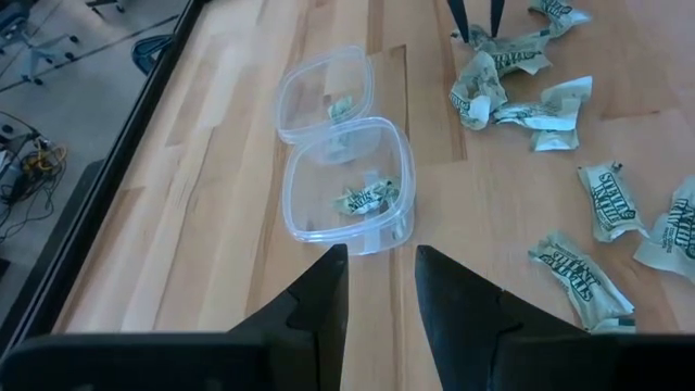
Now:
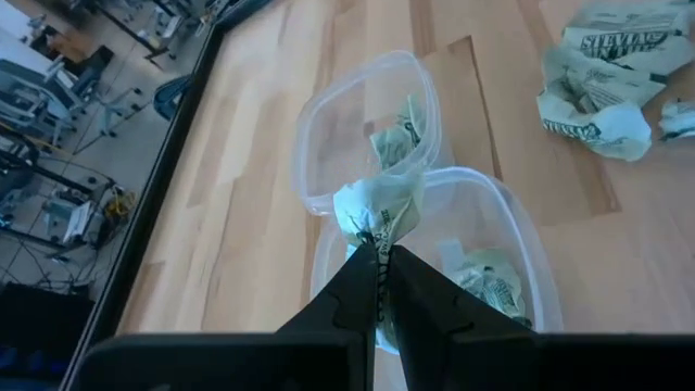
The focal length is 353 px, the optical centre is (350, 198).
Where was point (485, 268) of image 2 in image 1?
[388, 182]
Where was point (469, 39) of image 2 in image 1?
[404, 47]
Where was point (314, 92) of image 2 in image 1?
[286, 67]
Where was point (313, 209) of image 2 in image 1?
[285, 139]
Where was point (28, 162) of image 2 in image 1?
out of view
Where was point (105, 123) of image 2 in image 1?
[31, 68]
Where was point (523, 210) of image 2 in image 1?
[417, 156]
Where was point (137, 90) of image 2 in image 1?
[73, 38]
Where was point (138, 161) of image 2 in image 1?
[69, 115]
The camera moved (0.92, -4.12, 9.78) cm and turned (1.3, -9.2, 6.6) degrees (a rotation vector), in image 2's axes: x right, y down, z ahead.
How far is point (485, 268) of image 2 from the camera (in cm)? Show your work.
Match in image 1: (388, 182)
Lens distortion: small
Corrected for the turn = (388, 182) rotated by (-1.3, 9.2, -6.6) degrees = (445, 182)
Disparity in y = 182 − 268 = -86 px
Pixels from centre = 182 − 198 = -16 px
Depth = (focal length × move down − pixels from centre × move ahead) ÷ disparity = (353 × (-4.12) − (-16) × 9.78) ÷ (-86) = (-1454.36 − (-156.48)) ÷ (-86) = -1297.88 ÷ (-86) = 15.1 cm
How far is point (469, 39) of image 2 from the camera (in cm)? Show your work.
Match in image 1: (404, 47)
Lens distortion: small
Corrected for the turn = (404, 47) rotated by (-1.3, 9.2, -6.6) degrees = (445, 43)
Disparity in x = 445 − 469 = -24 px
Pixels from centre = 445 − 350 = 95 px
Depth = (focal length × move right − pixels from centre × move ahead) ÷ disparity = (353 × 0.92 − 95 × 9.78) ÷ (-24) = (324.76 − 929.1) ÷ (-24) = -604.34 ÷ (-24) = 25.2 cm
